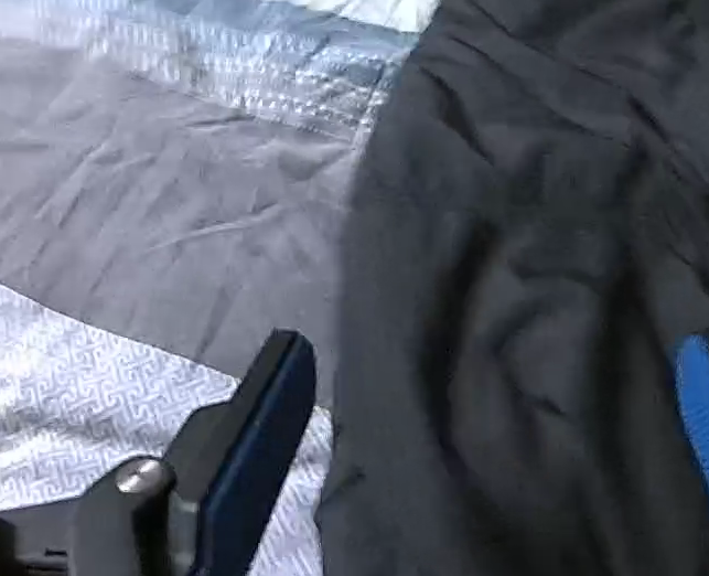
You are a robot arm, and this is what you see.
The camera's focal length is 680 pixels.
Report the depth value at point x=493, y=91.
about 237 millimeters
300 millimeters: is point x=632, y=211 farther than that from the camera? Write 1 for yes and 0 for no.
0
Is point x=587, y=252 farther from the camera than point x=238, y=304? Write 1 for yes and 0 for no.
0
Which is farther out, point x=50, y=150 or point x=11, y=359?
point x=50, y=150
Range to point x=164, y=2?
about 420 millimeters
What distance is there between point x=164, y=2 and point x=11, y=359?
about 272 millimeters
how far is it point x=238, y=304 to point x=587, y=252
about 152 millimeters
